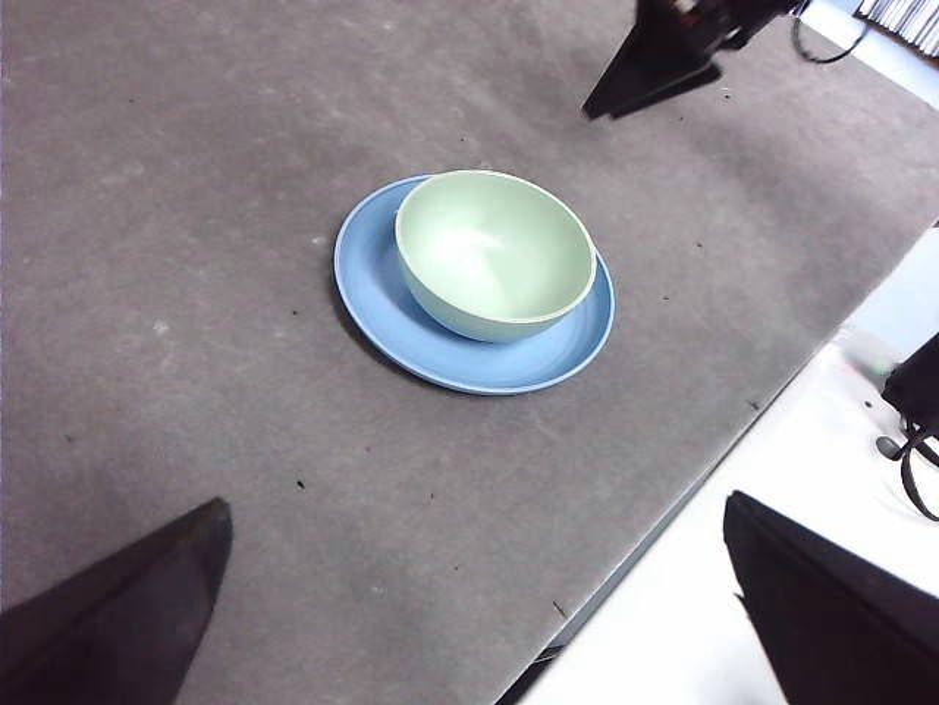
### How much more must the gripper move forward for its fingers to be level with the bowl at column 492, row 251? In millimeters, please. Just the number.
396

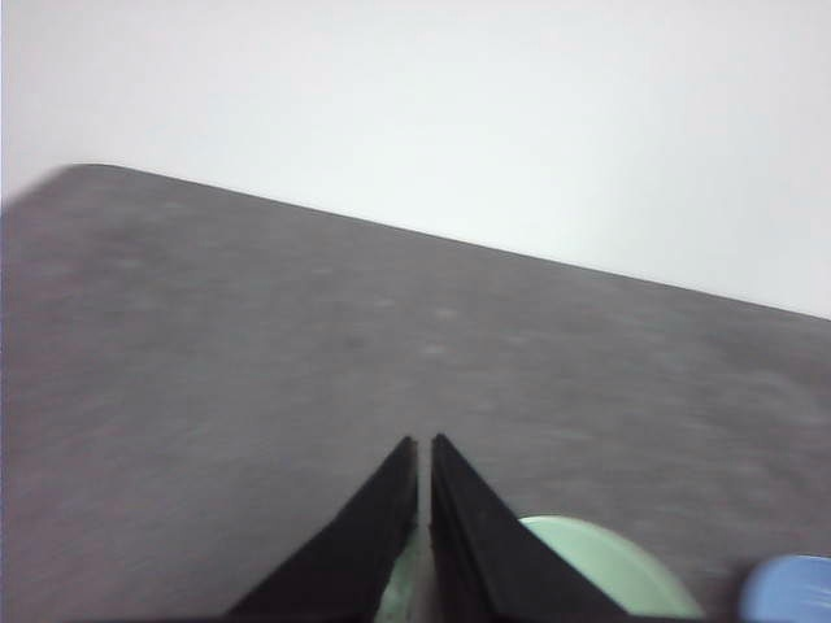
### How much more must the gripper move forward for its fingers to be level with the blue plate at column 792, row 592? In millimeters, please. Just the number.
206

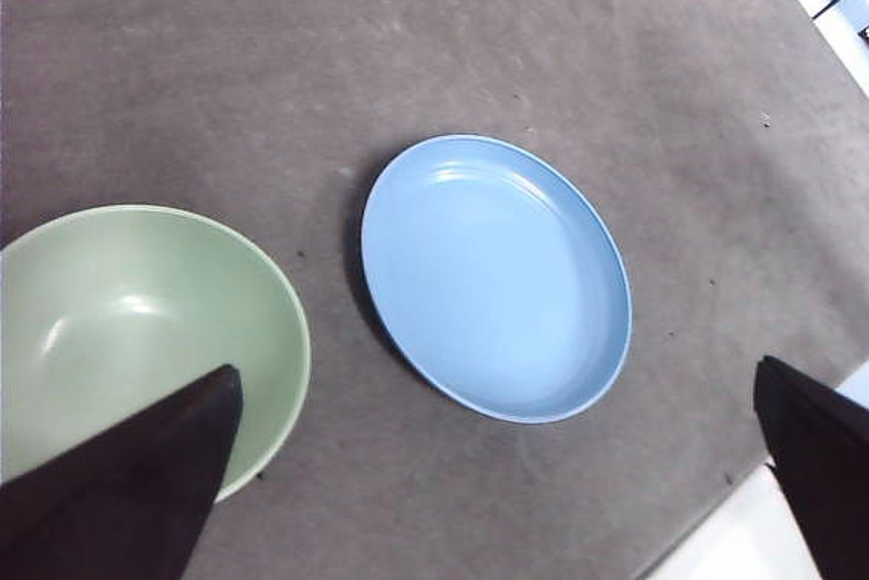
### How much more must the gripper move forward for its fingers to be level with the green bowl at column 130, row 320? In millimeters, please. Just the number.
195

